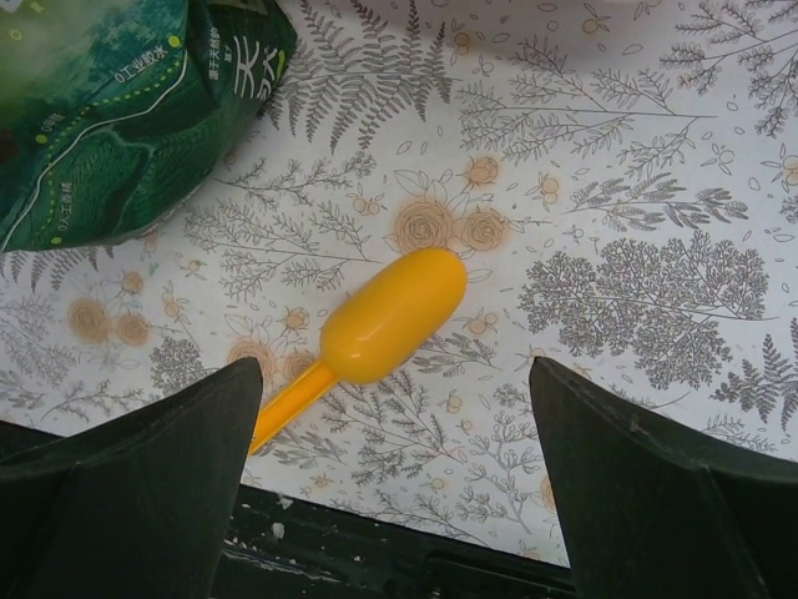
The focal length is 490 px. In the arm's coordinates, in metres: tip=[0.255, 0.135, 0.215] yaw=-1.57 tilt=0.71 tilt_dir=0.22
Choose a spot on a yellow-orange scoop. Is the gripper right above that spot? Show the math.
Yellow-orange scoop: at (380, 325)
Going straight down, the gripper lands at: (450, 282)
Offset right in the picture ≈ -0.044 m
Offset up in the picture ≈ -0.027 m
Picture right, in the arm's axes = (cos(yaw), sin(yaw)) = (cos(-1.57), sin(-1.57)) = (0.001, -1.000)
Picture up, in the arm's axes = (-sin(yaw), cos(yaw)) = (1.000, 0.001)
Move = offset right × picture right + offset up × picture up = -0.044 × (0.001, -1.000) + (-0.027) × (1.000, 0.001) = (-0.027, 0.044) m
Goal = tip + move = (0.255, 0.135) + (-0.027, 0.044) = (0.228, 0.179) m
Distance to move = √((-0.027)² + 0.044²) = 0.052 m
Lined up (within 0.02 m)? 0.052 ≥ 0.02, so no
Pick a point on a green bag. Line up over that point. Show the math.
Green bag: at (126, 94)
Going straight down, the gripper lands at: (450, 282)
Offset right in the picture ≈ -0.148 m
Offset up in the picture ≈ 0.102 m
Picture right, in the arm's axes = (cos(yaw), sin(yaw)) = (cos(-1.57), sin(-1.57)) = (0.001, -1.000)
Picture up, in the arm's axes = (-sin(yaw), cos(yaw)) = (1.000, 0.001)
Move = offset right × picture right + offset up × picture up = -0.148 × (0.001, -1.000) + 0.102 × (1.000, 0.001) = (0.102, 0.148) m
Goal = tip + move = (0.255, 0.135) + (0.102, 0.148) = (0.357, 0.283) m
Distance to move = √(0.102² + 0.148²) = 0.180 m
Lined up before the move (within 0.02 m)? 0.180 ≥ 0.02, so no
